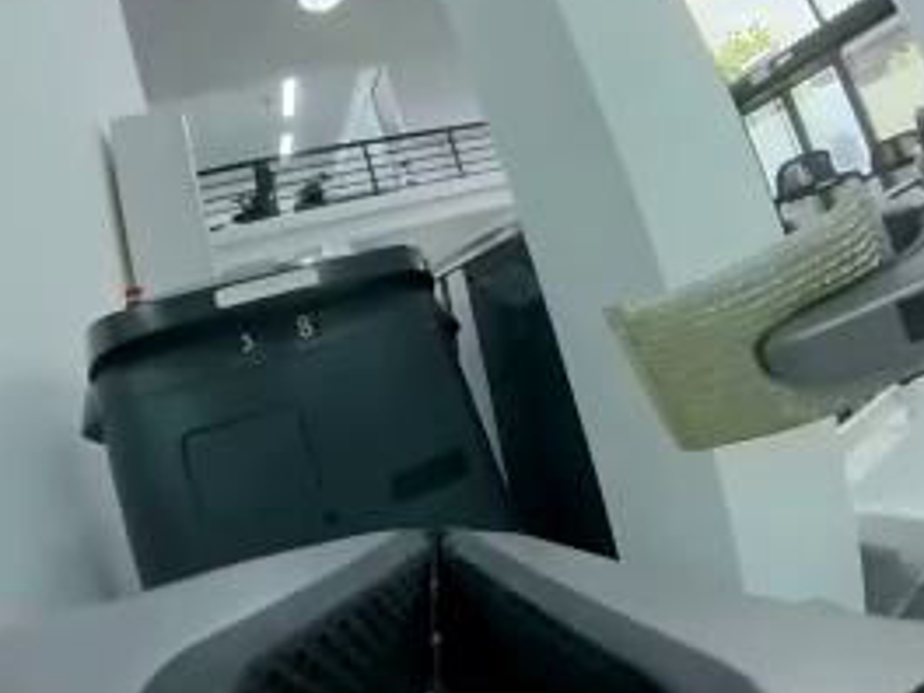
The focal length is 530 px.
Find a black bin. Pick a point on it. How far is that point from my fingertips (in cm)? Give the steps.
Where the fingertips would meet: pixel (474, 516), depth ≈ 11.0 cm
Black bin: pixel (281, 411), depth ≈ 68.8 cm
Ahead = object depth − fingertip depth = 68.8 − 11.0 = 57.8 cm
Right of the fingertips ≈ -21.9 cm
Down from the fingertips ≈ 13.4 cm
Total distance = √(ahead² + right² + down²) = √(57.8² + (-21.9)² + 13.4²) = 63.2 cm
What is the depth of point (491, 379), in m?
1.174
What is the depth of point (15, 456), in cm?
62.9
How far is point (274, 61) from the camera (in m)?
5.555
